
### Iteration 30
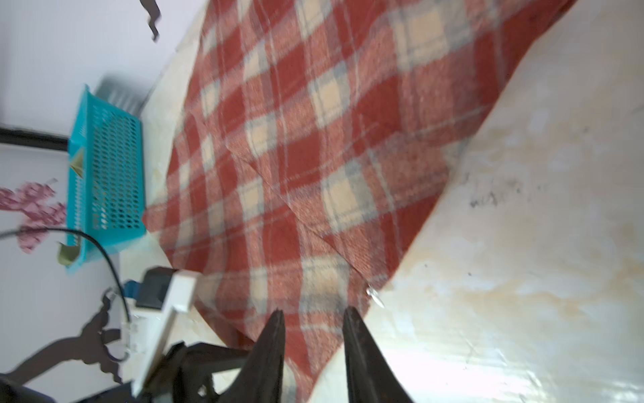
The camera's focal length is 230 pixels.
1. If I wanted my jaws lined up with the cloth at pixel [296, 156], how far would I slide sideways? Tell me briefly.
Close to 22 mm left.

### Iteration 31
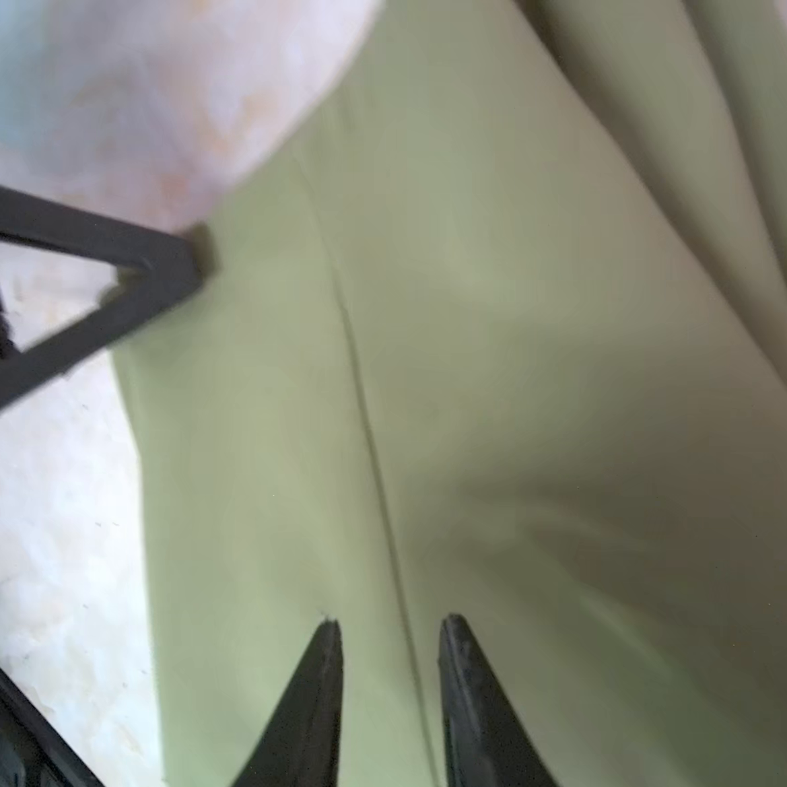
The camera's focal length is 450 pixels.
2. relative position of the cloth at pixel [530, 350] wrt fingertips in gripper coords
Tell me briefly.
I'd say 31 mm right, 48 mm up and 38 mm forward.
